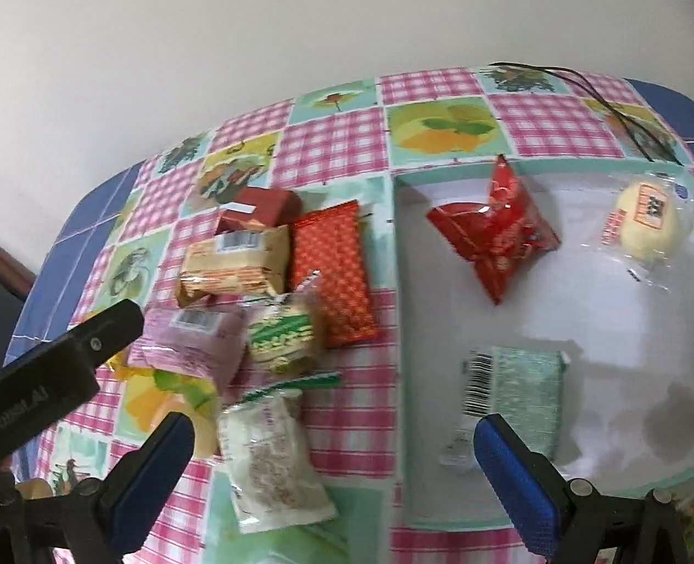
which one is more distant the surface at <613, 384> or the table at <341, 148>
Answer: Of the pair the surface at <613, 384> and the table at <341, 148>, the one farther out is the table at <341, 148>.
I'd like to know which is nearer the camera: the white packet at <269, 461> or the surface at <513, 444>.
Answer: Of the white packet at <269, 461> and the surface at <513, 444>, the shallower in depth is the surface at <513, 444>.
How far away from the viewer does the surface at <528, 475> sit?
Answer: The surface at <528, 475> has a depth from the camera of 6.7 cm.
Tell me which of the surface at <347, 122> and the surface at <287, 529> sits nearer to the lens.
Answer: Between the surface at <347, 122> and the surface at <287, 529>, the one closer to the camera is the surface at <287, 529>.
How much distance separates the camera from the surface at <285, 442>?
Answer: The camera sees the surface at <285, 442> at a depth of 17.2 cm.
